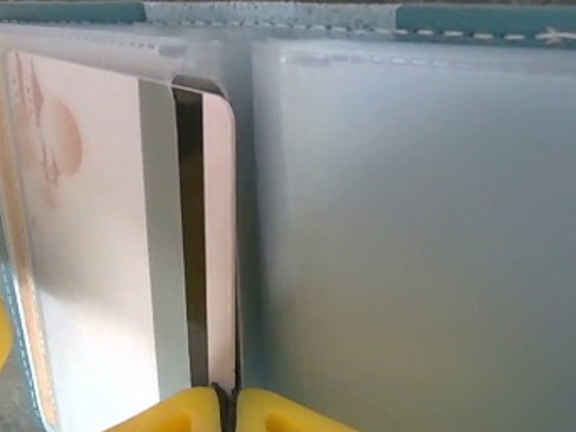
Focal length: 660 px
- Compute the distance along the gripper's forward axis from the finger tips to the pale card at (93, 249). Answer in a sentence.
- The approach depth from the fingertips to the pale card at (93, 249) is about 0.027 m.
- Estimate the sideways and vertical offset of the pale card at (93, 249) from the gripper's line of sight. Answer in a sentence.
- The gripper is lined up with the pale card at (93, 249) once it moves 0.024 m to the left and 0.012 m up.
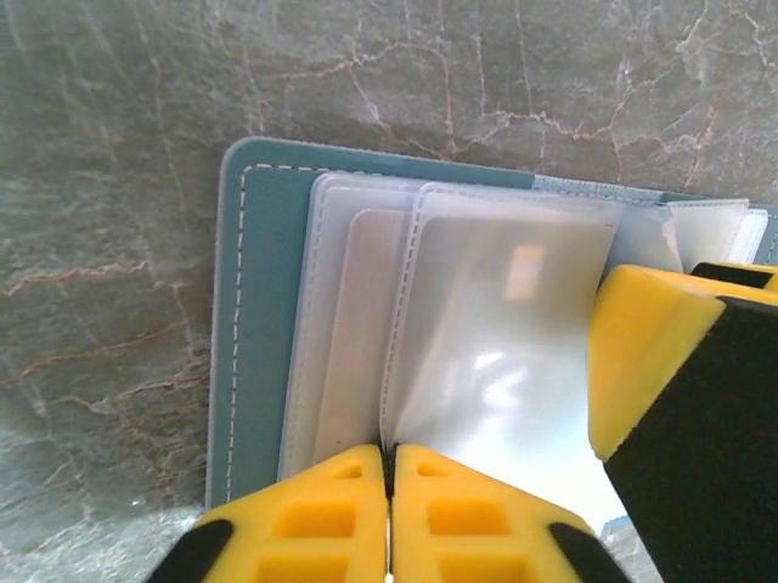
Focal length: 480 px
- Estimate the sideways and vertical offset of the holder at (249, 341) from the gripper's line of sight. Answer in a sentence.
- The gripper is lined up with the holder at (249, 341) once it moves 0.024 m to the left and 0.029 m up.
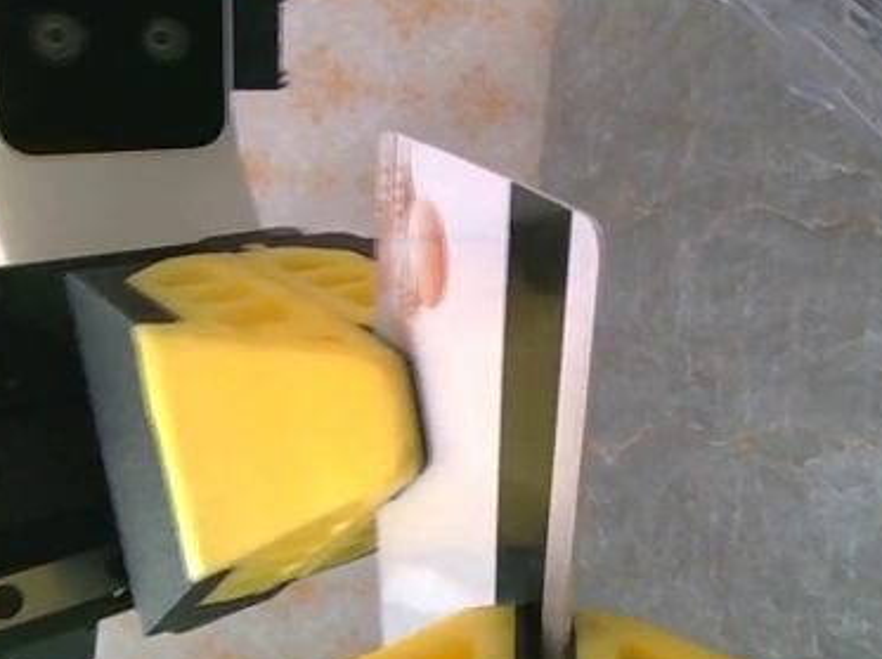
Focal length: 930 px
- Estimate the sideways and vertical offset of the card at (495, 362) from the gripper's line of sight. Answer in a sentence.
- The gripper is lined up with the card at (495, 362) once it moves 0.006 m to the left and 0.027 m up.
